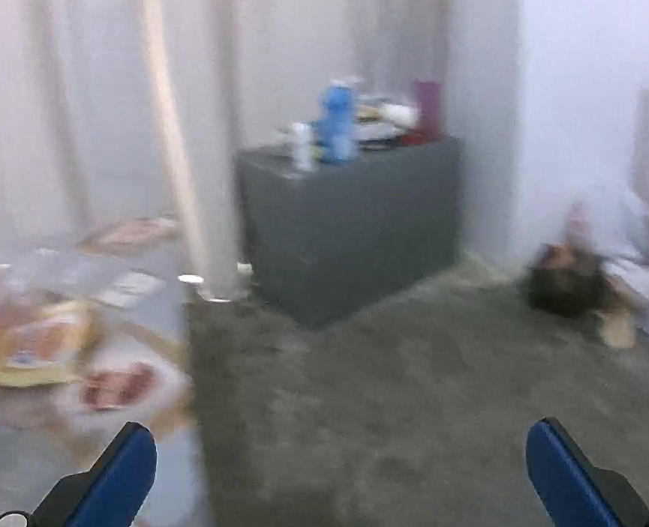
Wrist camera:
pixel of the grey cabinet ... (353, 221)
